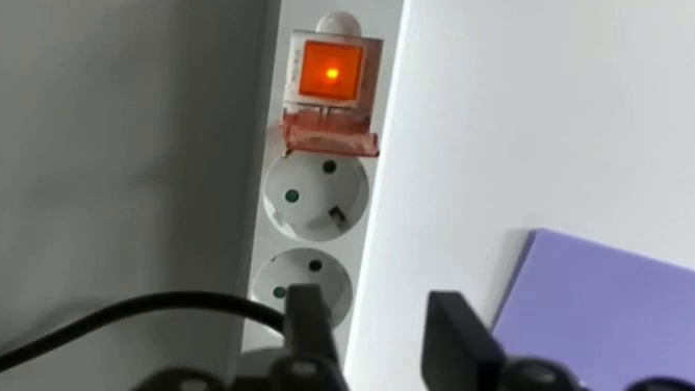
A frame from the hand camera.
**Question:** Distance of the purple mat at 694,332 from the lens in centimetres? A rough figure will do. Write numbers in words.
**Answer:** thirty-seven centimetres

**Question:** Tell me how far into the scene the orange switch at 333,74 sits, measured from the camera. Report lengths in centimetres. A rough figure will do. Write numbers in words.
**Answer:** twenty-nine centimetres

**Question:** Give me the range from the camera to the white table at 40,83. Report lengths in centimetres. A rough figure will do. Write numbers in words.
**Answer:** thirty-one centimetres

